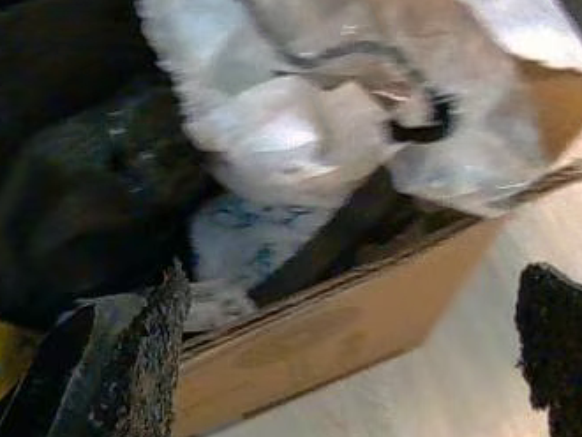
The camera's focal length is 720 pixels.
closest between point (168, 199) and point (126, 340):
point (126, 340)
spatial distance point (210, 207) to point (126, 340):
35.4 centimeters
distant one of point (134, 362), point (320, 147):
point (320, 147)
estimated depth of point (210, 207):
43.3 centimeters
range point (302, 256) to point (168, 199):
8.3 centimeters
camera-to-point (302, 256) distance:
40.5 centimeters
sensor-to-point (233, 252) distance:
43.3 centimeters
